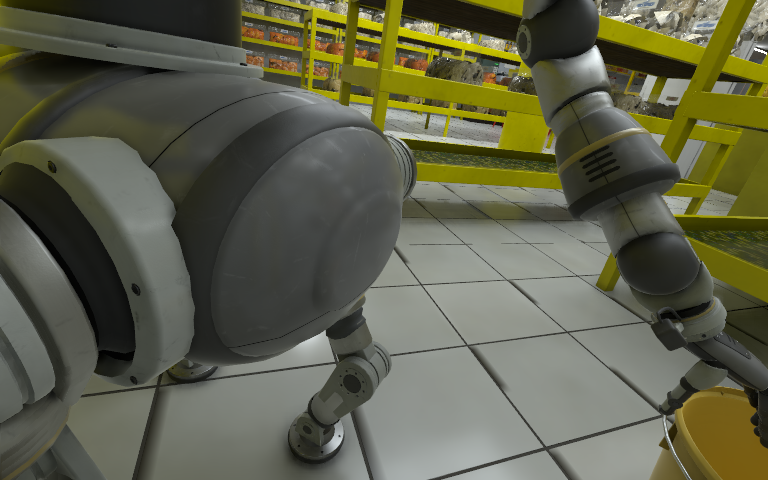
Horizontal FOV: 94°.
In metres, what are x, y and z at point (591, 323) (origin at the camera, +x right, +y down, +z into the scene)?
(0.649, 0.261, 1.123)

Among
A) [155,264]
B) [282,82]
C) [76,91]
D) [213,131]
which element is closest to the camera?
[155,264]

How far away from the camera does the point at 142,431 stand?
0.601 m

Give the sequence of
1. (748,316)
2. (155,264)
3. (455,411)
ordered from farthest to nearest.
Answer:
1. (748,316)
2. (455,411)
3. (155,264)

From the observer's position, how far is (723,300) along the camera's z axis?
1431 mm

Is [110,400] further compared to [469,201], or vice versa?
[469,201]

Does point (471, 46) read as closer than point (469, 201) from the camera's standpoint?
No

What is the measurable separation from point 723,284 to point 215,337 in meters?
2.115

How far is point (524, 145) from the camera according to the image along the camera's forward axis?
335.2cm

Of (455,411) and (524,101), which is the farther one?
(524,101)

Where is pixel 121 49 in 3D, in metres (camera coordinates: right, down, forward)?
(-0.165, -0.120, 0.226)

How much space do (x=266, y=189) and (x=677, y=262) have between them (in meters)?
0.405

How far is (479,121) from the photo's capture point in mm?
7702

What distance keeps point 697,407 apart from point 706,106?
37.03 inches

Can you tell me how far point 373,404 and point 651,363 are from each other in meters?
0.800

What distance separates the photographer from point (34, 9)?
0.740 ft

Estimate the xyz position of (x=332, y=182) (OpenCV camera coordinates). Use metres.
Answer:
(-0.031, -0.034, 0.213)

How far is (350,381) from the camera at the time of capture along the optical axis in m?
0.517

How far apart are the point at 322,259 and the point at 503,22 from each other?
1710 mm

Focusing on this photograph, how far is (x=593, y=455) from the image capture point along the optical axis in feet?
2.275

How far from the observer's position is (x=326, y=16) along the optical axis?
366.8 centimetres

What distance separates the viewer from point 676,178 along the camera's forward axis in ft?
1.279

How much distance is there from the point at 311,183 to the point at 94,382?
746 millimetres
